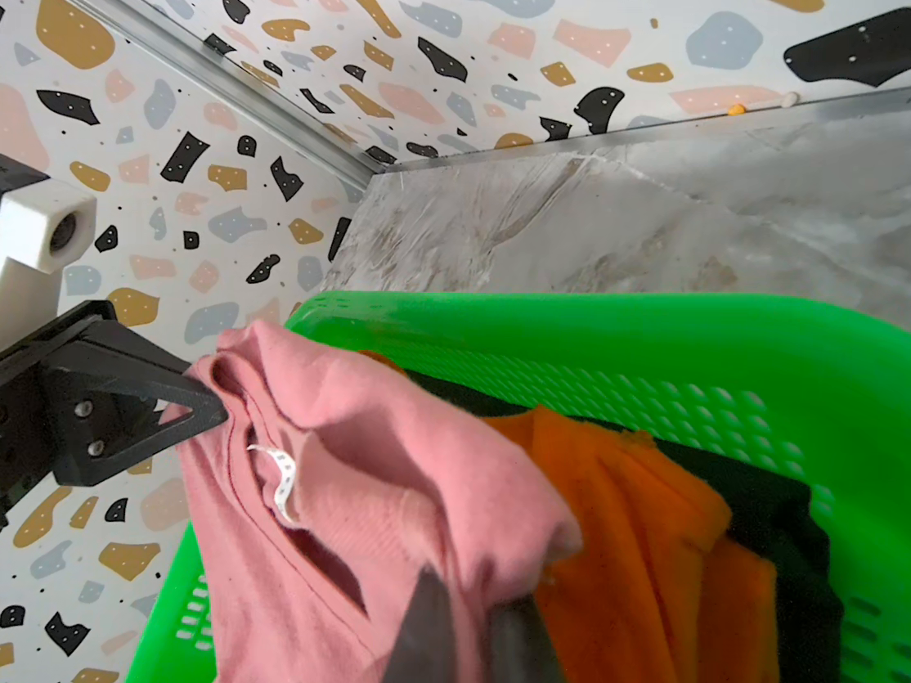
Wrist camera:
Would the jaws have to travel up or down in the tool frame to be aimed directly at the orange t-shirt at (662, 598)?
down
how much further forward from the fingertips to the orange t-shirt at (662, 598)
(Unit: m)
about 0.031 metres
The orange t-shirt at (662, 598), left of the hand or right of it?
right
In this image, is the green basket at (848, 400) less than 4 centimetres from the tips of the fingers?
no
